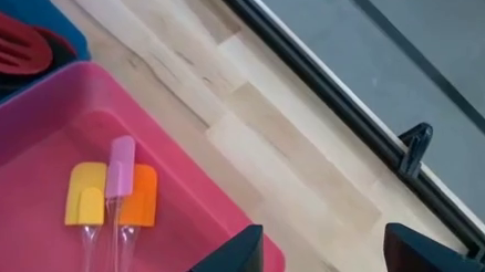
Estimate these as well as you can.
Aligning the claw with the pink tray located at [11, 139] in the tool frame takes 26.0 centimetres to the left and 2.1 centimetres down.
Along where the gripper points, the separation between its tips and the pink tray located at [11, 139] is 20.7 centimetres.
